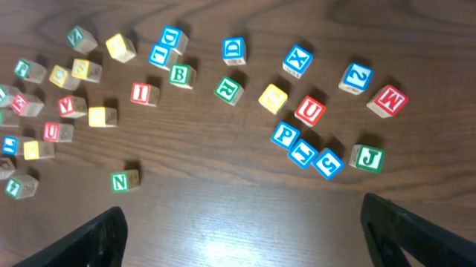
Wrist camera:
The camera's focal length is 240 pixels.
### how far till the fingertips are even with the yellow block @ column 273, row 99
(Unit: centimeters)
Something like 25.0 cm.

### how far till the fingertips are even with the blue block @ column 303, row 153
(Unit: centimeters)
Something like 21.0 cm.

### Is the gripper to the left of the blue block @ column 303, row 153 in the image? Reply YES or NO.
YES.

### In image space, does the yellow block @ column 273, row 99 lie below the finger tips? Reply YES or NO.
NO.

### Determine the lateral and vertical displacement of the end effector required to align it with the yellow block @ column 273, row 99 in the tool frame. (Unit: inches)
Move 2.0 in to the right and 1.0 in down.

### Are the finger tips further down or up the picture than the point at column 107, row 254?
In the picture, the finger tips appear further up.

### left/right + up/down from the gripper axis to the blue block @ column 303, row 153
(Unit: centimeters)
To center the blue block @ column 303, row 153 on the tool axis, the gripper moves 8.8 cm to the right and 8.8 cm down.

